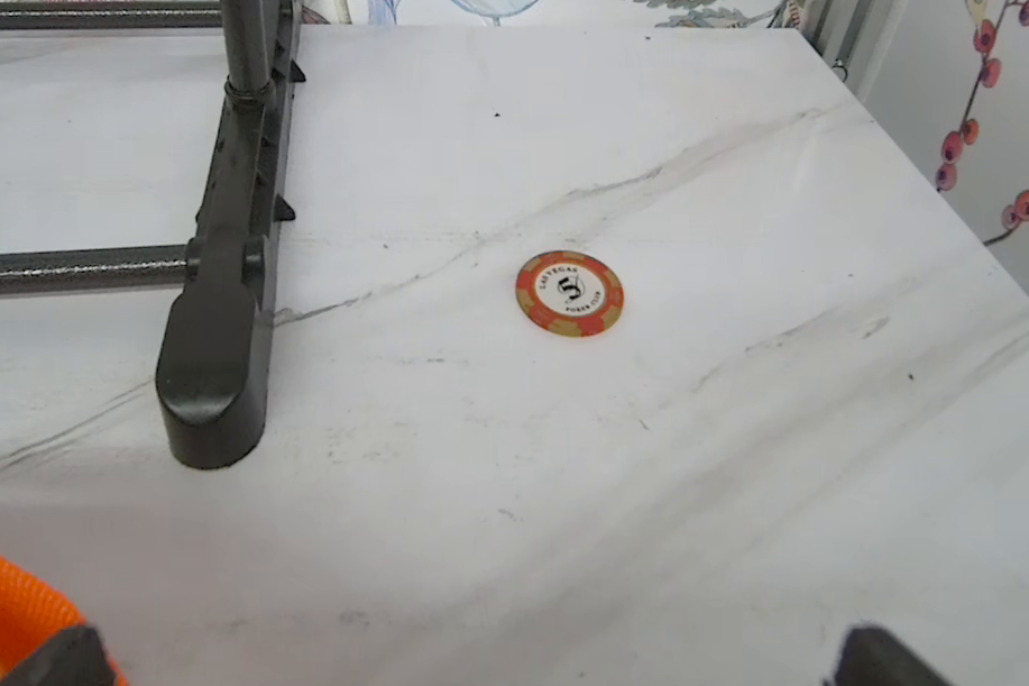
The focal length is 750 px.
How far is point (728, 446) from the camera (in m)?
0.23
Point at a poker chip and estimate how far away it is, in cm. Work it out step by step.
Position in the image: (570, 291)
Edges: (517, 283), (623, 304)
Size in the image = sqrt((623 - 517)^2 + (304 - 283)^2) = 108 px
Real size: about 4.0 cm
Depth = focal length * real size / size in the image = 750 * 4.0 / 108 = 27.8 cm
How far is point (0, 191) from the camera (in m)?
0.30
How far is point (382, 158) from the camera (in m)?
0.33
